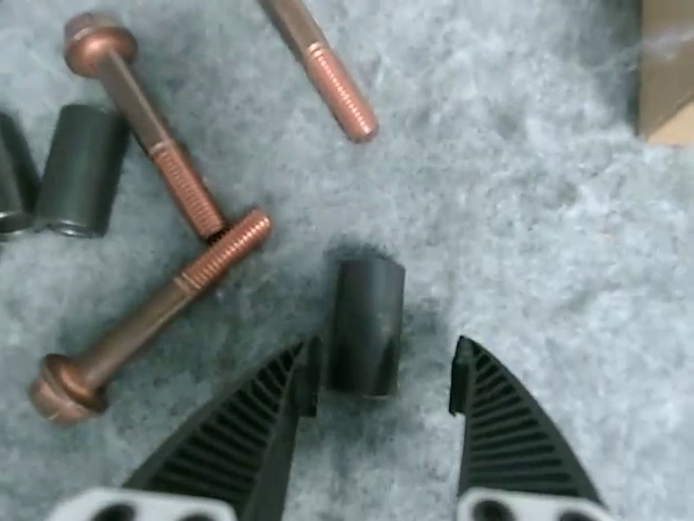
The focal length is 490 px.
Estimate depth: the box. Use a full sentence.
From the viewpoint of this photo, the box is 12.8 cm away.
How wide do my fingers need to spread to hold the black sleeve? Use a full sentence.
The estimated width of the black sleeve is 1.9 cm.
I'm curious how long the black sleeve is. Use a full sentence.
The length of the black sleeve is about 4.0 cm.
Give the depth of the black sleeve relative to the camera. Use a full sentence.
From the viewpoint of this photo, the black sleeve is 12.1 cm away.
